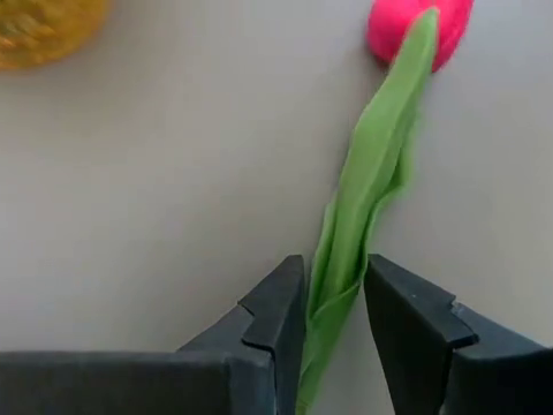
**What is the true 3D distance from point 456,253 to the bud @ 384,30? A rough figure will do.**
around 8 cm

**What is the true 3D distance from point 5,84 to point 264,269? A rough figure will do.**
around 8 cm

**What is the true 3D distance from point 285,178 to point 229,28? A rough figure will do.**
around 5 cm

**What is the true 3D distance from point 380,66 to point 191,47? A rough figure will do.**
around 7 cm

